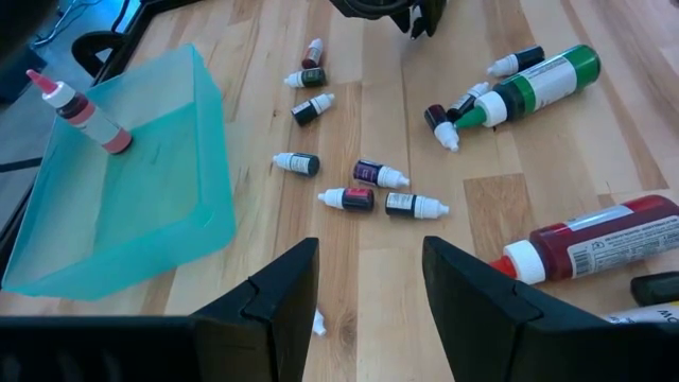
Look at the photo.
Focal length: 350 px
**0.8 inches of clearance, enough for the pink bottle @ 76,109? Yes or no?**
no

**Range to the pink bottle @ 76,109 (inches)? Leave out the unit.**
14.9

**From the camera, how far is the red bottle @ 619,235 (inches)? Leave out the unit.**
7.9

